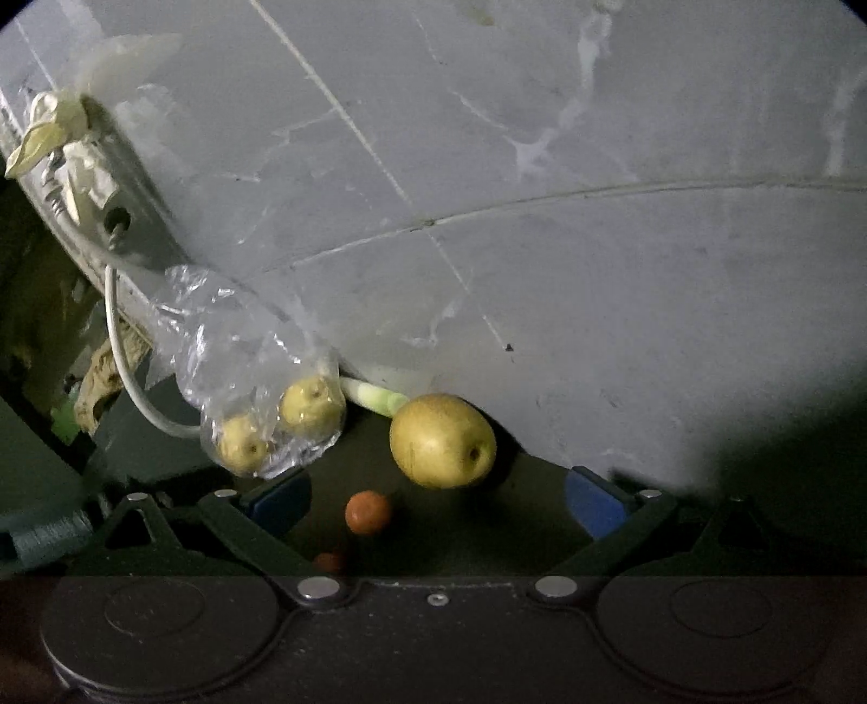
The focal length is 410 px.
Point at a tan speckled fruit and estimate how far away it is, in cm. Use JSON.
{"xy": [444, 443], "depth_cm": 19.4}
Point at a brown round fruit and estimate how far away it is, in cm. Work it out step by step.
Location: (368, 509)
Edge pixels: (345, 512), (392, 512)
Apparent span = 392 - 345 = 47 px
True span: about 2.8 cm
Distance = focal length * true span / apparent span = 410 * 2.8 / 47 = 24.4 cm
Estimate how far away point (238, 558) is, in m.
0.066
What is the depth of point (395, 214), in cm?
12.6
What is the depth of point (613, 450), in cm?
15.5
